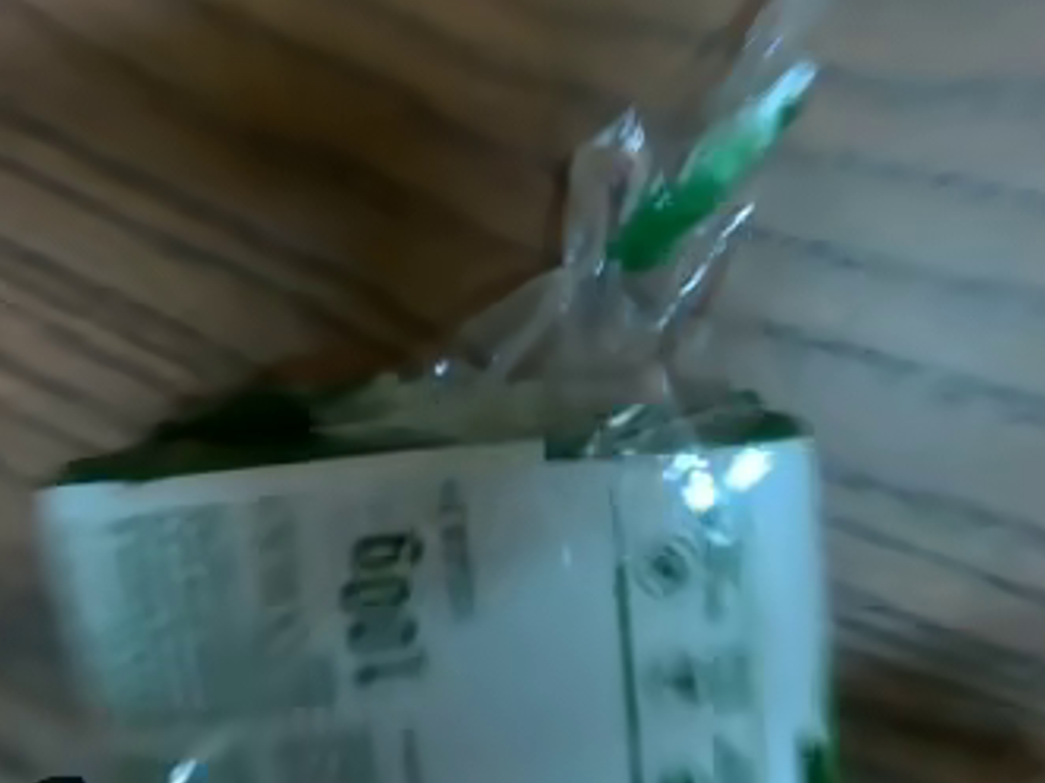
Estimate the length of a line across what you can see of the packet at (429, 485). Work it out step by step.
Actual size ≈ 5.4 cm
Edges: (55, 480), (813, 491)
Size in pixels = √((813 − 55)² + (491 − 480)²) = 758 px
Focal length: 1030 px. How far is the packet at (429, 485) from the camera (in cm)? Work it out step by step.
Depth = focal length × actual size / size in pixels = 1030 × 5.4 / 758 = 7.3 cm
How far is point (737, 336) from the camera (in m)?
0.10
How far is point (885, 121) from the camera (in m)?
0.10
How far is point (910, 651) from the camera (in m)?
0.10
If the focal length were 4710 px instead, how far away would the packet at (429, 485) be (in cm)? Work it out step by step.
Depth = focal length × actual size / size in pixels = 4710 × 5.4 / 758 = 33.6 cm
